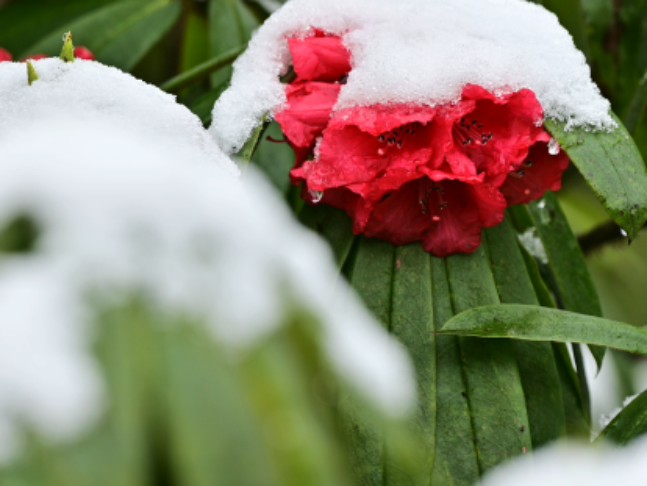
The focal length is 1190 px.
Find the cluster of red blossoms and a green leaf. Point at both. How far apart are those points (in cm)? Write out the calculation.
Cluster of red blossoms: at (413, 153), depth ≈ 47.1 cm
Green leaf: at (558, 330), depth ≈ 45.4 cm
Difference across the image ≈ 8.7 cm
Depth difference = 47.1 − 45.4 = 1.7 cm
Straight-line distance = √(difference across the image² + depth difference²) = √(8.7² + 1.7²) = 8.9 cm
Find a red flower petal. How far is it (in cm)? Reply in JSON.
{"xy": [535, 175], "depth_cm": 50.2}
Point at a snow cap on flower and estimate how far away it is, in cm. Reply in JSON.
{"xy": [414, 49], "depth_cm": 49.1}
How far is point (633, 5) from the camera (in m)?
0.64
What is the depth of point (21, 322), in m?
0.30
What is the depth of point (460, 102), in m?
0.47
